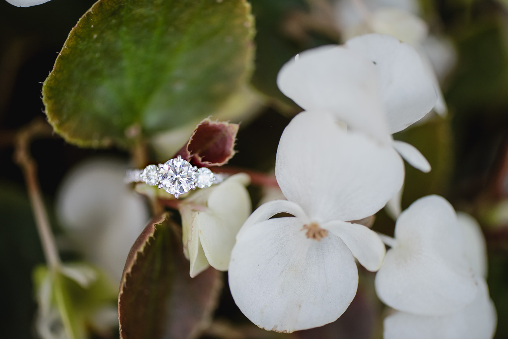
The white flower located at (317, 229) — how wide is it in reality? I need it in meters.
0.021 m
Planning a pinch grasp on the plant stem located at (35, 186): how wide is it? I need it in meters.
0.003 m
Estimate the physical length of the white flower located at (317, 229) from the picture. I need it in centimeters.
3.4 cm
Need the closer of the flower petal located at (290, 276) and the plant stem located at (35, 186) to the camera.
the flower petal
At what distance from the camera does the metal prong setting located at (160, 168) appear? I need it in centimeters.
10.4 cm
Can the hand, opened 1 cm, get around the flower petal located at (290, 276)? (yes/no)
no
